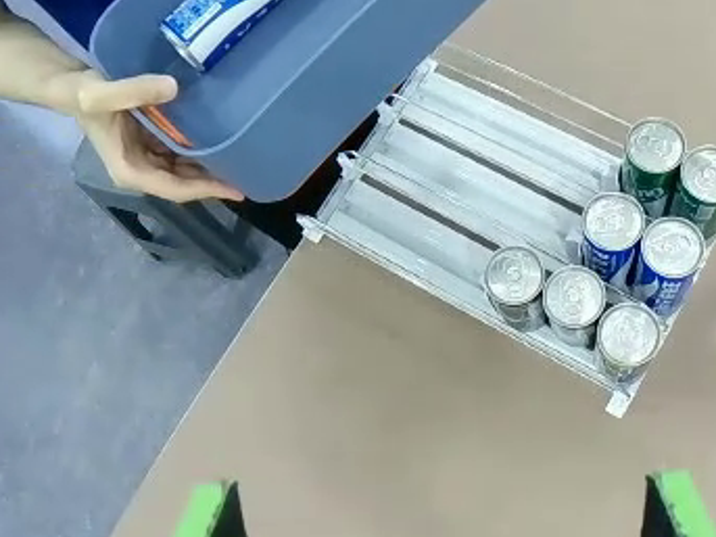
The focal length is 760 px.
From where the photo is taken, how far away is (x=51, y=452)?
5.891 ft

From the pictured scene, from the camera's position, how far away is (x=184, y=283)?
1845mm

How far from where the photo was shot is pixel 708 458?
0.631 metres

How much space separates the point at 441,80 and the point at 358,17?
13.66 inches

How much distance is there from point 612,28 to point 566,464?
47.6cm

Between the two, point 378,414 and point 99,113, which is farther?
point 378,414

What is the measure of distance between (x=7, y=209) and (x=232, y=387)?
63.30 inches

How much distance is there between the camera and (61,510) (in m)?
1.739

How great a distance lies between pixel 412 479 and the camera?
70.5 cm

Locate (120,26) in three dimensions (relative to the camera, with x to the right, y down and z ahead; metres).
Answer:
(-0.188, -0.185, 0.545)

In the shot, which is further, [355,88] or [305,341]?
[305,341]

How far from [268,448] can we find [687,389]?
16.48 inches

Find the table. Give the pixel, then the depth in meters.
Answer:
[401,483], 0.707 meters

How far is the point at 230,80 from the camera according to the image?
1.934 feet

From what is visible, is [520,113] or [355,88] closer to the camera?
[355,88]

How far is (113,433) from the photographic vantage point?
1.767 m

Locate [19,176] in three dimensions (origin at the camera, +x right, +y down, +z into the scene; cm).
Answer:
(-102.0, -26.8, 210.0)

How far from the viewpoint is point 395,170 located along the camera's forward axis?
79.6 cm
